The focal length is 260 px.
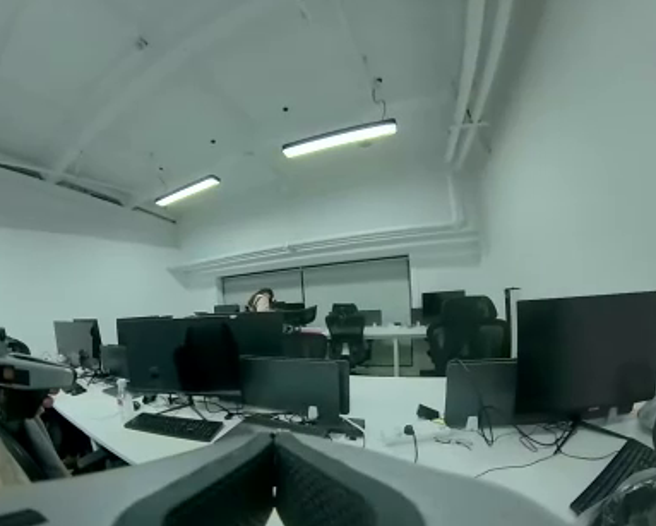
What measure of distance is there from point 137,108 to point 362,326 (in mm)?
3754

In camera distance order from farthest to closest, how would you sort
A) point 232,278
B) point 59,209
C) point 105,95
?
1. point 232,278
2. point 59,209
3. point 105,95

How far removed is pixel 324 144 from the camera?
2727mm

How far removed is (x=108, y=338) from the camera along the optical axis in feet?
10.435

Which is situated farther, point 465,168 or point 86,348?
point 465,168

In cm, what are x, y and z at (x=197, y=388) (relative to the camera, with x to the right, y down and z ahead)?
(-57.9, 56.3, 98.1)

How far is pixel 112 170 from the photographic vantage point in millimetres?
3162

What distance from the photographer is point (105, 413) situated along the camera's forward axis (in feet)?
2.785

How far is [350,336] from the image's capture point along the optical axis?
3.356 m

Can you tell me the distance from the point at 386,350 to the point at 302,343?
8.149 ft

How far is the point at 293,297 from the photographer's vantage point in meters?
4.629

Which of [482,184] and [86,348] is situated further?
[482,184]

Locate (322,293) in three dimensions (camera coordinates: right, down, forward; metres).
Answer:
(-0.080, 0.524, 4.467)

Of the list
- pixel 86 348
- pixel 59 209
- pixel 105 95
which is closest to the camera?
pixel 86 348

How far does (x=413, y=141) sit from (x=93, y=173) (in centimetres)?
486.4

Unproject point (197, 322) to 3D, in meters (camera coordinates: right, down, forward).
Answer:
(-0.571, 0.257, 1.022)

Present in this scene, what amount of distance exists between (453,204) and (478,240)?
799 millimetres

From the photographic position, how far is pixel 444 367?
1539 millimetres

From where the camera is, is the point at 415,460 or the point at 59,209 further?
the point at 59,209

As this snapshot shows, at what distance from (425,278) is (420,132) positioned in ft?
6.619

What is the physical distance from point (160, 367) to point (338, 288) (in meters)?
3.547

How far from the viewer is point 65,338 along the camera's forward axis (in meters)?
1.629

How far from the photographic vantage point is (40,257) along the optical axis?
2409 mm
